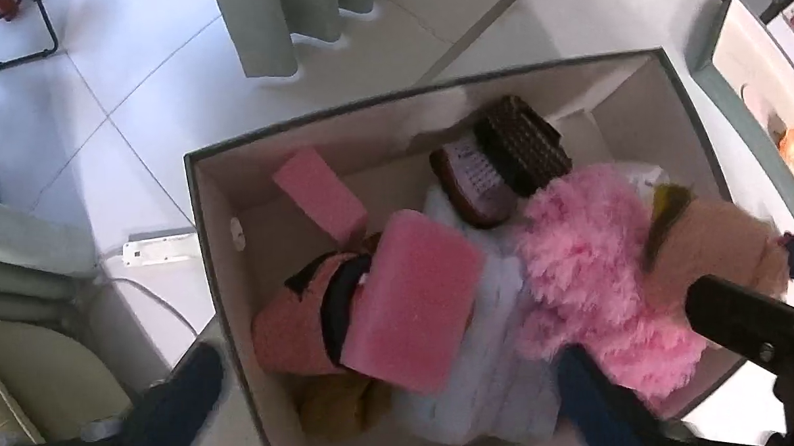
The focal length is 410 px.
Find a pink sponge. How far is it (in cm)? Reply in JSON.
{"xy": [413, 312], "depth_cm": 15.1}
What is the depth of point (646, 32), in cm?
30.8
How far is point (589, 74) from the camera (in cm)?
20.2
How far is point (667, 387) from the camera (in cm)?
15.4
